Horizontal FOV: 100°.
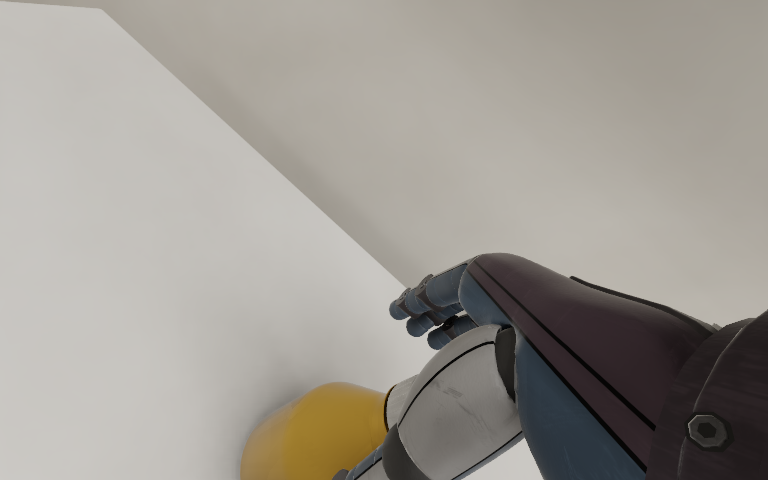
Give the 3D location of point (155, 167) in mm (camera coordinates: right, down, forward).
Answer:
(-217, -69, 304)

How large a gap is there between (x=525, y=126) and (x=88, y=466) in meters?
0.554

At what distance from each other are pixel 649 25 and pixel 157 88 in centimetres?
56.9

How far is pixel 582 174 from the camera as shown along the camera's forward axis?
0.475 metres

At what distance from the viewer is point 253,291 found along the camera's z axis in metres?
0.295

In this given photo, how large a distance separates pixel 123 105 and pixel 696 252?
75.6cm

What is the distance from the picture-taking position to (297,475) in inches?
6.47

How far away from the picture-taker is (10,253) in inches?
8.16

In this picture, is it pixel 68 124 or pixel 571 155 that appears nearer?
pixel 68 124

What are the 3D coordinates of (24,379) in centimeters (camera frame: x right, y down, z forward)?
(-20.3, 7.9, 18.1)

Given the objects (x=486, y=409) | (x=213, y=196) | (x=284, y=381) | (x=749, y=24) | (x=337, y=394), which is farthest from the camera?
(x=749, y=24)

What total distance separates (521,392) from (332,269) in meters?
0.319

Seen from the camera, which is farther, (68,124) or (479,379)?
(68,124)

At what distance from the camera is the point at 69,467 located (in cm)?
17.4

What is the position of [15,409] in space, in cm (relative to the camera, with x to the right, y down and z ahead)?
(-19.9, 9.2, 17.3)

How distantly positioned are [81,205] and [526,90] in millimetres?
509

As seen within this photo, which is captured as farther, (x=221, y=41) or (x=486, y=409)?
(x=221, y=41)

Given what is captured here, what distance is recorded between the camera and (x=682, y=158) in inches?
16.76

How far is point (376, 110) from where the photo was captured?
530mm

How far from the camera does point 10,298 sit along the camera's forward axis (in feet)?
0.643

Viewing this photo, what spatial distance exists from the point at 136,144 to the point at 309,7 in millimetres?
341

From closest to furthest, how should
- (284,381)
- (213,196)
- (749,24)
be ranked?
(284,381), (213,196), (749,24)

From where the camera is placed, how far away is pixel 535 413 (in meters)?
0.058
